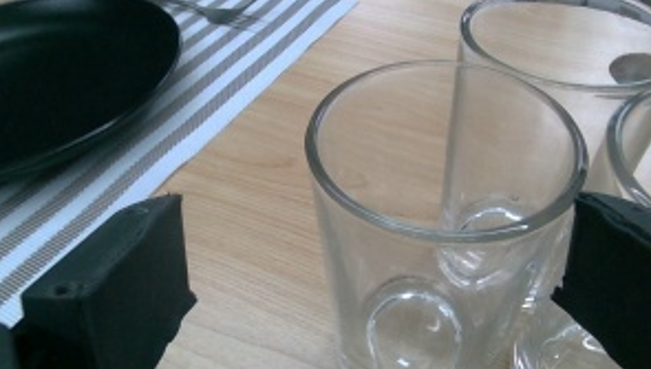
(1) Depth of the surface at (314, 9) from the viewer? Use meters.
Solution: 0.40 meters
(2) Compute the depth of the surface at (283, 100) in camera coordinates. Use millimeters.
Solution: 309 millimeters
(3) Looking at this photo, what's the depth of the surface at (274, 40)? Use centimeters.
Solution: 36 centimeters
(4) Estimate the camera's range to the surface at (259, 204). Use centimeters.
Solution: 25 centimeters
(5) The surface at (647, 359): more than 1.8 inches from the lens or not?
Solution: Yes
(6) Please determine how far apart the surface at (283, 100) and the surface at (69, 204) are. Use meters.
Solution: 0.14 meters
